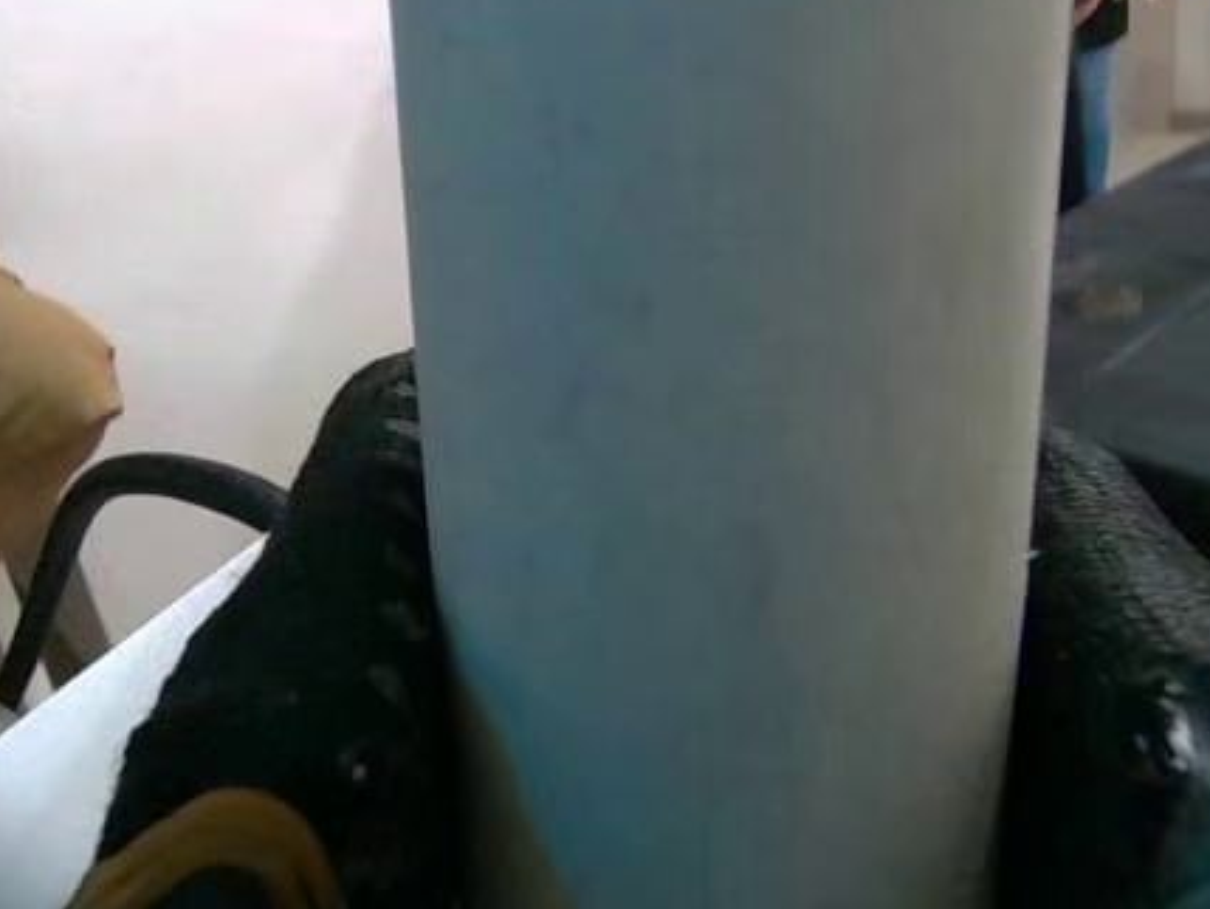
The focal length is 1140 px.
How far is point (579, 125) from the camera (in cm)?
5.3
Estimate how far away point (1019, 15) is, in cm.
5.4
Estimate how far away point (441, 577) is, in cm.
6.4
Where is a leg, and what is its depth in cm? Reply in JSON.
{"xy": [734, 297], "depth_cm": 5.3}
